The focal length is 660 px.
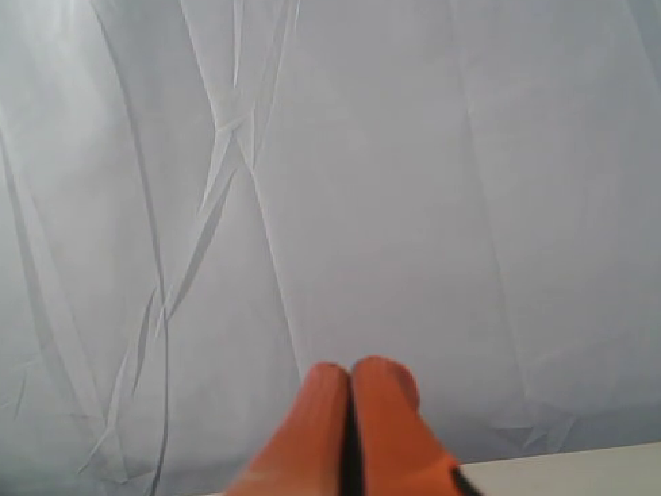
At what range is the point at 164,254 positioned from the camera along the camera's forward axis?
793mm

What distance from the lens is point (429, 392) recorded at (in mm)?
757

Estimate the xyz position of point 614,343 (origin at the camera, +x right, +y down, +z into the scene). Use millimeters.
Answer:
(300, 101, 699)

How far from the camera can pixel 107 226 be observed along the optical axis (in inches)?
31.47

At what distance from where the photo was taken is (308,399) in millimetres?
100

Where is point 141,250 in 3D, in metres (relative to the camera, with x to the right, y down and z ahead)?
(-0.223, 0.003, 0.797)

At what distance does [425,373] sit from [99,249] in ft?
1.348

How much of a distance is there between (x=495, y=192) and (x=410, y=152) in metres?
0.100

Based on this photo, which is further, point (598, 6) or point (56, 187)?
point (56, 187)

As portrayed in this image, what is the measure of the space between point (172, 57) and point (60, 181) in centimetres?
20.4

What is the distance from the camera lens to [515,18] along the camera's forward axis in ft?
2.146

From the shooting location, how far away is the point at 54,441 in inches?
34.81

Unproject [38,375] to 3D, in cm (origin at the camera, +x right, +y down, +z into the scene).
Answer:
(-36.8, 16.0, 86.7)

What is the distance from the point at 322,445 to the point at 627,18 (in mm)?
666

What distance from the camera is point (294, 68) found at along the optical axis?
2.334 ft

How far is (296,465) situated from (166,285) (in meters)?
0.744

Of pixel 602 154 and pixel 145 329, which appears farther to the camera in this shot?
pixel 145 329

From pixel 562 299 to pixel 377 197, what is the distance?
0.225 meters

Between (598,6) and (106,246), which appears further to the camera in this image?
(106,246)

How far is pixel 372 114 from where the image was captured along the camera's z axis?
27.76 inches

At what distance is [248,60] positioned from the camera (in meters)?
0.719
